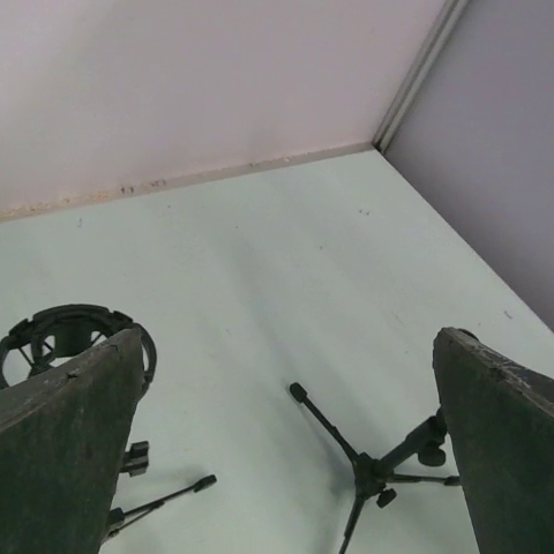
Which direction and how far sideways to align the fingertips with the stand located at [376, 476]? (in cm) right: 8.2 cm
Report the distance the stand located at [376, 476] lies ahead of the fingertips along the gripper's heading. (in cm) 8.0 cm
